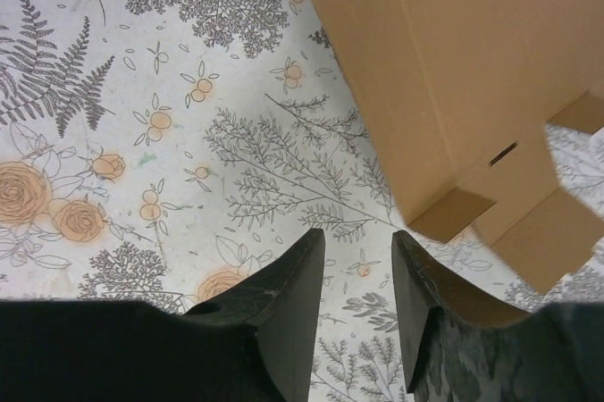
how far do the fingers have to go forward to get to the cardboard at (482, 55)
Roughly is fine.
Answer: The remaining forward travel before the fingers are even with the cardboard at (482, 55) is 14 cm.
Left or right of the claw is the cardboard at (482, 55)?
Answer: Relative to the end effector, the cardboard at (482, 55) falls on the right.
